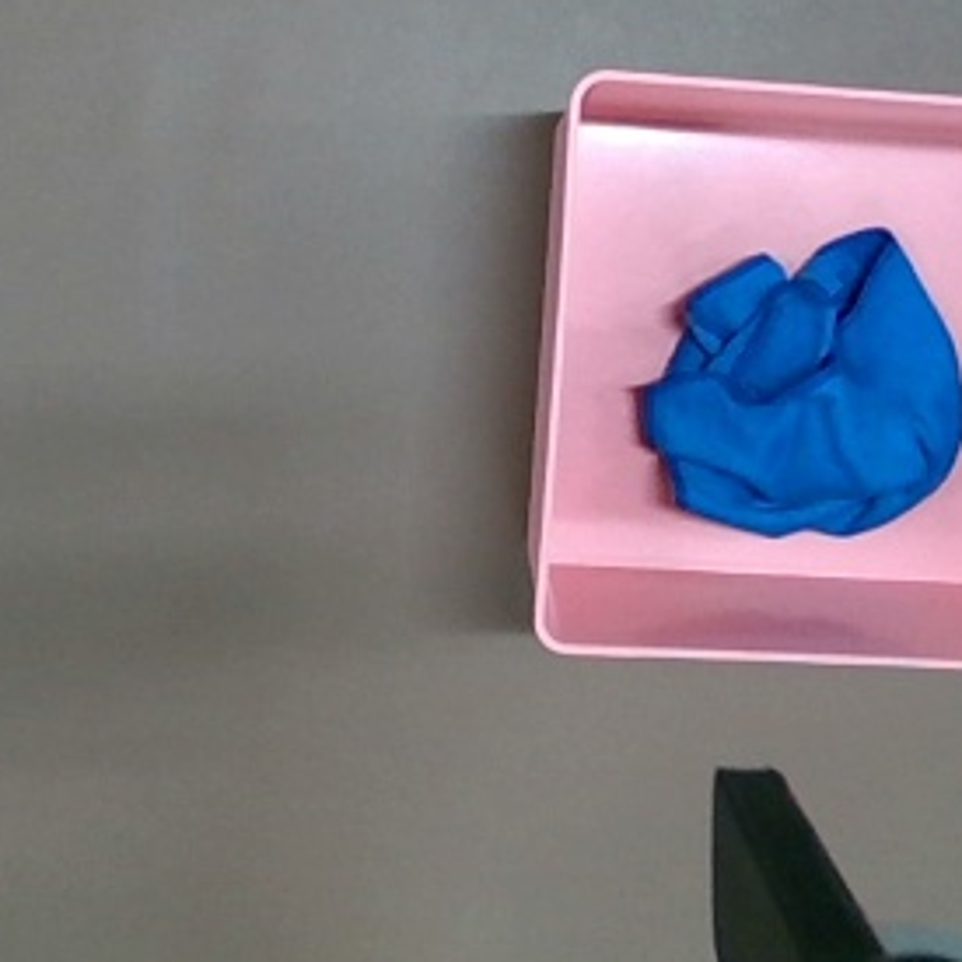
width (the cloth) ... 15.0 cm
